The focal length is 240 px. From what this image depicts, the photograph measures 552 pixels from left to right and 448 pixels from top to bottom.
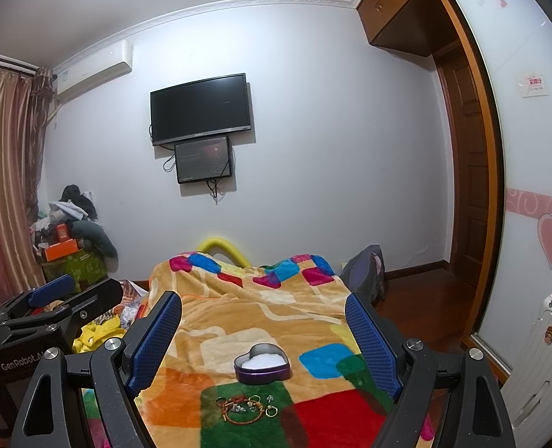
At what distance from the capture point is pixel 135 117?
151.6 centimetres

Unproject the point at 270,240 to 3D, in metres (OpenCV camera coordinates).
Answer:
(-0.041, 0.120, 1.763)

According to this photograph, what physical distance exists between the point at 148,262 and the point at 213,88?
4.702 ft

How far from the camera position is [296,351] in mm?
445

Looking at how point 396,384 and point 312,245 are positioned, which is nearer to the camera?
point 396,384

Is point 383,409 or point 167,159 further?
point 167,159

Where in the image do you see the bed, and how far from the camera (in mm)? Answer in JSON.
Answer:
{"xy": [307, 414], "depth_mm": 273}

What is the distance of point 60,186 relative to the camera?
5.043ft

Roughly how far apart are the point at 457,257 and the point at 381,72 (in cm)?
174.2

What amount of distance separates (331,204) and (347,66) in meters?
1.14

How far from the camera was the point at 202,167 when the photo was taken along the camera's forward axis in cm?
155.7

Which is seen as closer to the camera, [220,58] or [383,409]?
[383,409]

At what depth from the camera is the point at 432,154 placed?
1.72 metres

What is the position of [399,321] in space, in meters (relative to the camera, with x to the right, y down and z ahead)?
(0.821, 0.623, 1.323)

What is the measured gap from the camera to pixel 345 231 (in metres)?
1.79

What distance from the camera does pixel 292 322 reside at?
1.812ft

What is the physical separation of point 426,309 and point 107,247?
2.50 metres

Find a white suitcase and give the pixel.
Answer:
[540, 368]

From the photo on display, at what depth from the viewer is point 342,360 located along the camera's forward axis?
39.7cm
